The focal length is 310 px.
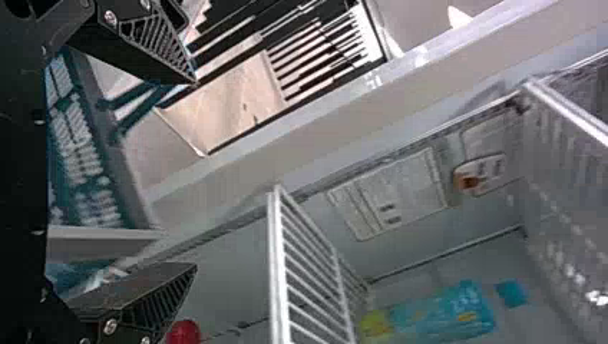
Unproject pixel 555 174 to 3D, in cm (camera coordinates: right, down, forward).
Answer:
(26.1, 0.4, 32.6)

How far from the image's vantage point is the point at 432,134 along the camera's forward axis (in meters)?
0.354

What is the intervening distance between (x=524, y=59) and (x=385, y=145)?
0.524ft

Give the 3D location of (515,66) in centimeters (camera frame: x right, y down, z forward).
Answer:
(20.9, -10.5, 31.2)

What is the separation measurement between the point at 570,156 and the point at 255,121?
6.667ft

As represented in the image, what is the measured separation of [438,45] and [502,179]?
0.227 m

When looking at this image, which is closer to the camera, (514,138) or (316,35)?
(514,138)

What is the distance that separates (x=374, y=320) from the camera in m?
0.406

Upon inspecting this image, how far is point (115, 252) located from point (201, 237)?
0.473 feet

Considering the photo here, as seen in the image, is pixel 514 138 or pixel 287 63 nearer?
pixel 514 138

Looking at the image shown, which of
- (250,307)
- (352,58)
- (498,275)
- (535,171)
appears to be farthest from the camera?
(352,58)

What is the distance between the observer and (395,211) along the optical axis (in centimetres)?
44.6

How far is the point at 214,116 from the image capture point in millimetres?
1551

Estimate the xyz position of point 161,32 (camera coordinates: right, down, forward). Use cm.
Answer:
(-6.4, -6.0, 13.5)

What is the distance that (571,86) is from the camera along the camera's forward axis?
1.088ft

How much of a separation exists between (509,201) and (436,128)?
0.213 m

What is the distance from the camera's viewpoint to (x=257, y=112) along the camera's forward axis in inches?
91.21

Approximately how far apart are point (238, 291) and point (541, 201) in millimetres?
478

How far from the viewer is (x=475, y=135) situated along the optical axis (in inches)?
14.44

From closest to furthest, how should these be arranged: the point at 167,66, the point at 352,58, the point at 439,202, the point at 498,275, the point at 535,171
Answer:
the point at 167,66
the point at 535,171
the point at 439,202
the point at 498,275
the point at 352,58

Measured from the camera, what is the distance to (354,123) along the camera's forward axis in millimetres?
338

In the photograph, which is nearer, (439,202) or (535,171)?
(535,171)

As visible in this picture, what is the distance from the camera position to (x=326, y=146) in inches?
13.95
